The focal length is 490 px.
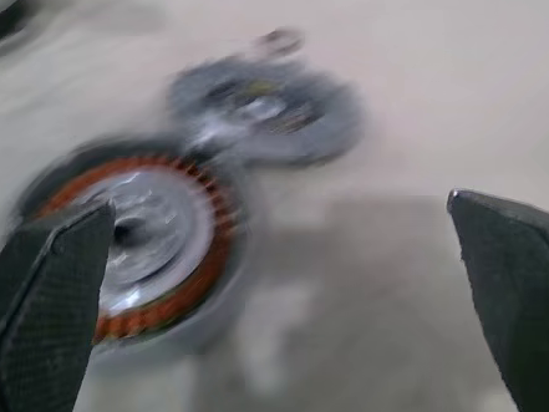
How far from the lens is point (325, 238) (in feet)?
0.64

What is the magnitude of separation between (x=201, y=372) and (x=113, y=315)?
3.5 cm

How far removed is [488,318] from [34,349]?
76mm

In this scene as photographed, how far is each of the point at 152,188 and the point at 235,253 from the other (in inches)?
1.77

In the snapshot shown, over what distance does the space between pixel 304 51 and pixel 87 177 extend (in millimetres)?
141

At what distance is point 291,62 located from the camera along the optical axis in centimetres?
26.6

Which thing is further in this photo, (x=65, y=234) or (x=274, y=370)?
(x=274, y=370)

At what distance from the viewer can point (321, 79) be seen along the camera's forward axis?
0.784 ft

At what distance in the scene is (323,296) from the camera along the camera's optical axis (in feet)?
0.59

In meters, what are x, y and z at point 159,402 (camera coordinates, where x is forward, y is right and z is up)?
(0.162, -0.038, -0.064)

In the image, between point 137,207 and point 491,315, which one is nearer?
point 491,315

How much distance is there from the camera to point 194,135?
208mm

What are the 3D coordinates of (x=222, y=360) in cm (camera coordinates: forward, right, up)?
(16.9, -1.8, -5.2)

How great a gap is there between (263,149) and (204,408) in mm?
100

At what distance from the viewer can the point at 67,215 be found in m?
0.08

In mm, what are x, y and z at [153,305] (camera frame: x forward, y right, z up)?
(159, -39, -32)

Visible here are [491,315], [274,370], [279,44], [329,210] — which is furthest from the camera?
[279,44]

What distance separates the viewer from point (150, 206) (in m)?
0.18

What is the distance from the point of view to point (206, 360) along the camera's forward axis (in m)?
0.17

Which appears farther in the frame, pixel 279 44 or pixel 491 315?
pixel 279 44

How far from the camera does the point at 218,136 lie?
20.8cm

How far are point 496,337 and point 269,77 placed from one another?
0.579ft

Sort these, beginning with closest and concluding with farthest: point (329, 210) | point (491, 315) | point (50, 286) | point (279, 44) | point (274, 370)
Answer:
1. point (50, 286)
2. point (491, 315)
3. point (274, 370)
4. point (329, 210)
5. point (279, 44)
